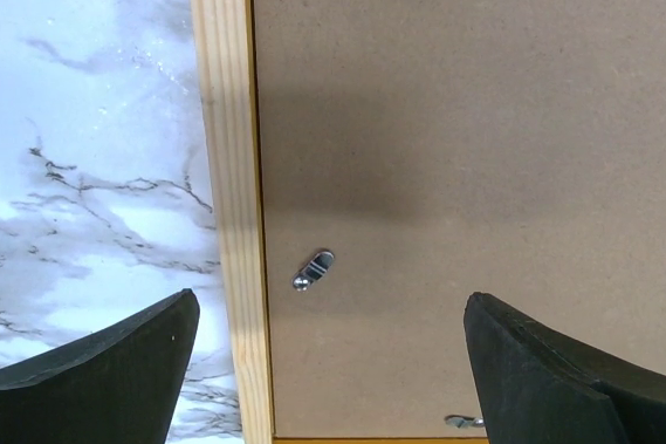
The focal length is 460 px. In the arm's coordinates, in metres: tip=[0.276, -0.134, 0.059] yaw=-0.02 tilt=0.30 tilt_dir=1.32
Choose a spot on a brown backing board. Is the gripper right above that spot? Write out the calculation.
Brown backing board: at (499, 127)
Where the gripper would land: (329, 229)
Gap right in the picture ≈ 0.062 m
Gap up in the picture ≈ 0.043 m
Picture right, in the arm's axes = (cos(yaw), sin(yaw)) = (cos(-0.02), sin(-0.02)) = (1.000, -0.020)
Picture up, in the arm's axes = (-sin(yaw), cos(yaw)) = (0.020, 1.000)
Move = gap right × picture right + gap up × picture up = 0.062 × (1.000, -0.020) + 0.043 × (0.020, 1.000) = (0.063, 0.042) m
Target = tip + move = (0.276, -0.134) + (0.063, 0.042) = (0.339, -0.092) m
Distance to move = √(0.063² + 0.042²) = 0.076 m
Lined up (within 0.02 m)? 0.076 ≥ 0.02, so no
